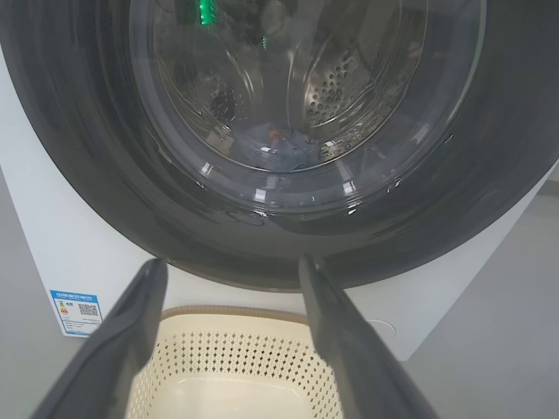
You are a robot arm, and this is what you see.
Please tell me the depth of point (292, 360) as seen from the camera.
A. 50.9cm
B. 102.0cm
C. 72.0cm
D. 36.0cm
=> A
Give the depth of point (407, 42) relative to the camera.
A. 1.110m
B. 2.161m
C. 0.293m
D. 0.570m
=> C
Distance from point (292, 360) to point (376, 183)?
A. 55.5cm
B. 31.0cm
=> B
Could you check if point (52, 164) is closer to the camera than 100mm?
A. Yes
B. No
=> B
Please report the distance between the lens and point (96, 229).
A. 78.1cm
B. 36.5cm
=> B
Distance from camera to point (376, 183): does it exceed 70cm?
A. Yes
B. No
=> B
